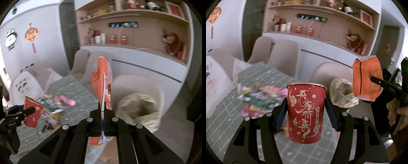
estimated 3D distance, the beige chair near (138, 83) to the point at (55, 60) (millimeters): 2146
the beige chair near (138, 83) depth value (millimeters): 417
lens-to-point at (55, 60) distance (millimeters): 1819
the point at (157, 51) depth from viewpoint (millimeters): 662
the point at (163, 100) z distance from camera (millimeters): 341
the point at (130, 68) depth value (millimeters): 903
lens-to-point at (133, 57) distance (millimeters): 796
